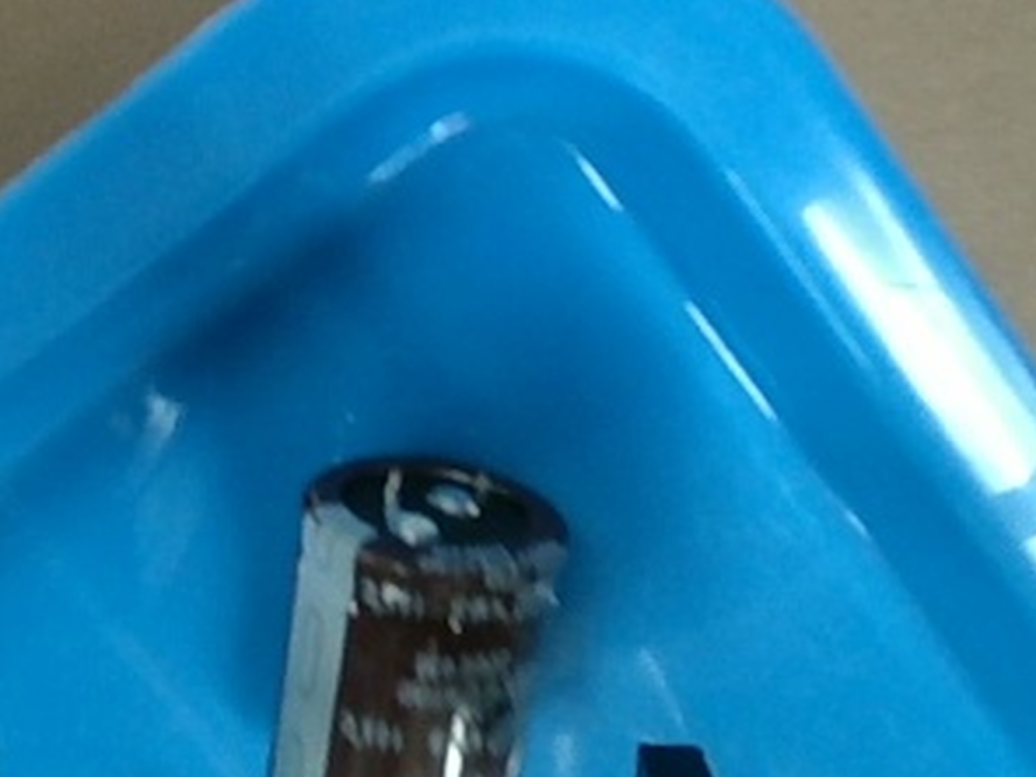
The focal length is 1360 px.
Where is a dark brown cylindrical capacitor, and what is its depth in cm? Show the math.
Location: (428, 558)
Edge pixels: (290, 667), (523, 714)
Apparent span = √((523 − 290)² + (714 − 667)²) = 238 px
True span ≈ 2.6 cm
Distance = focal length × true span / apparent span = 1360 × 2.6 / 238 = 14.9 cm
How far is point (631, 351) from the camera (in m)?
0.160
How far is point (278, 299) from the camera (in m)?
0.160
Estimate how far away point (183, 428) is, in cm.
16.5
